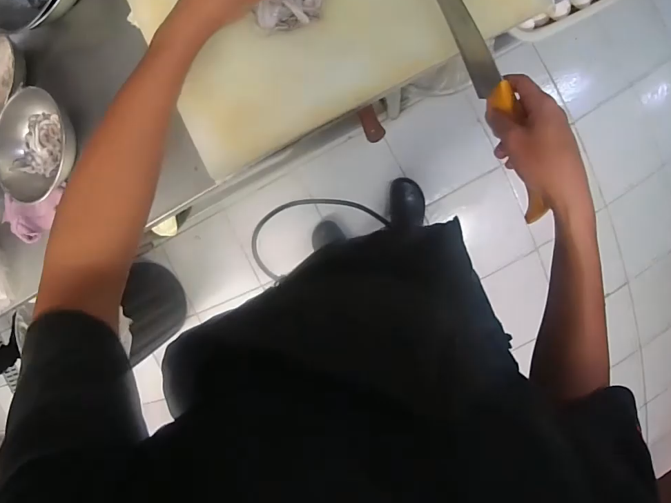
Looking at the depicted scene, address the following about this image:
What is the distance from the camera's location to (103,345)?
0.836ft

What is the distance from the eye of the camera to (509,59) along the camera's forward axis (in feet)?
3.712

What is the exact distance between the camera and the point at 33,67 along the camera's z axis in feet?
1.689

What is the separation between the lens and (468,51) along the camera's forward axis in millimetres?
389

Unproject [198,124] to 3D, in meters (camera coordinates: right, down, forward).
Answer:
(-0.153, -0.143, 0.444)

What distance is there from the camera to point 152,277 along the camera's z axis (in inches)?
56.06

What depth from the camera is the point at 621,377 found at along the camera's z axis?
1.154m

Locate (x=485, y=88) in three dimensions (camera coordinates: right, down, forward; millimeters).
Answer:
(160, -158, 392)

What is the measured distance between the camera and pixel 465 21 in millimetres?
368

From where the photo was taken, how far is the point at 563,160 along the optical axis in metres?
0.312

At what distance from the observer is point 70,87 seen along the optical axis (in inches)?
21.33

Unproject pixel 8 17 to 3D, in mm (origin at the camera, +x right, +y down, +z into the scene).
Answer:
(-505, -364, 441)
